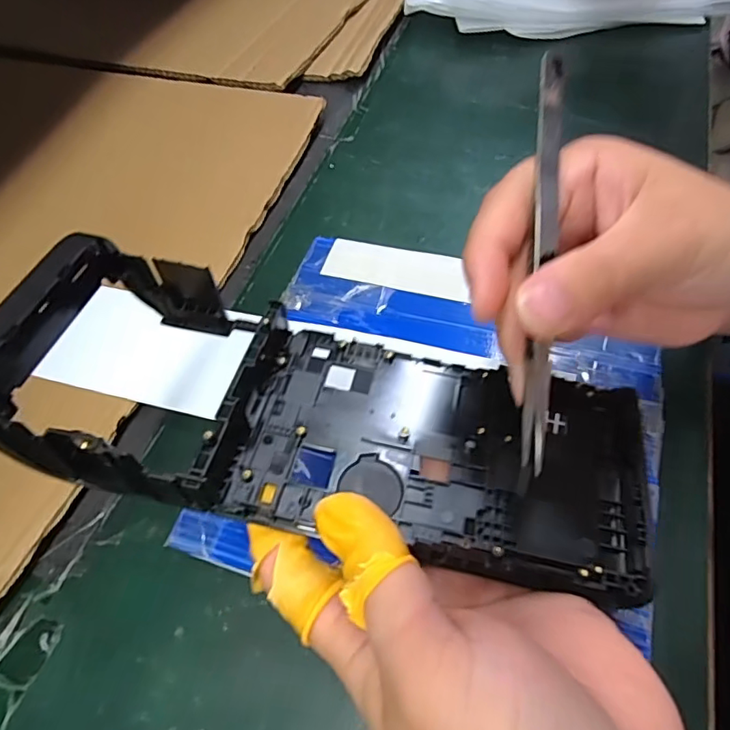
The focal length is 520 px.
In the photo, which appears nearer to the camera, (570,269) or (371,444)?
(570,269)

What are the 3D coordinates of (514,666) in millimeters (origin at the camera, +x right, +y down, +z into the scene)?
(34, 67, 124)

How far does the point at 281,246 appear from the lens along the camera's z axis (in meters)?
0.337

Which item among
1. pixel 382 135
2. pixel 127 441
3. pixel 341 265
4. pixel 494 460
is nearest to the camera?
pixel 494 460

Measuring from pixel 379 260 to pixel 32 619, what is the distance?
240 millimetres

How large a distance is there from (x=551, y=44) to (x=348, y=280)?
30.8 cm

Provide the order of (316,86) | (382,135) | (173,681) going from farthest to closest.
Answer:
(316,86)
(382,135)
(173,681)

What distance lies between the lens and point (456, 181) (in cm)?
34.6

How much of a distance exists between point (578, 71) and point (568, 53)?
26 mm

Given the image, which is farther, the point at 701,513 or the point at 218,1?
the point at 218,1

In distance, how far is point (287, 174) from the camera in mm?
361

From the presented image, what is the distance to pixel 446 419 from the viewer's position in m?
0.196

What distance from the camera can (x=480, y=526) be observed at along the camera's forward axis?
0.569 feet

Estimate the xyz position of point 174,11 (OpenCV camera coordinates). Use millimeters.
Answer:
(-211, -395, 553)

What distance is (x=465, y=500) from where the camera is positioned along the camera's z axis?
17.9cm

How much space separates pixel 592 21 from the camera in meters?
0.408

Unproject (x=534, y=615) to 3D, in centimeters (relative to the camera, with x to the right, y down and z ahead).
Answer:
(5.0, 7.2, 16.0)

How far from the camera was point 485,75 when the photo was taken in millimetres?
404

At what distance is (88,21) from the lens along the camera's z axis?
23.46 inches

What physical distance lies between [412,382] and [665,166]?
0.380 ft

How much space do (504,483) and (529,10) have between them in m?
0.420

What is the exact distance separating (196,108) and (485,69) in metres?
0.242

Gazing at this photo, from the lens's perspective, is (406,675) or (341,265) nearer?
(406,675)
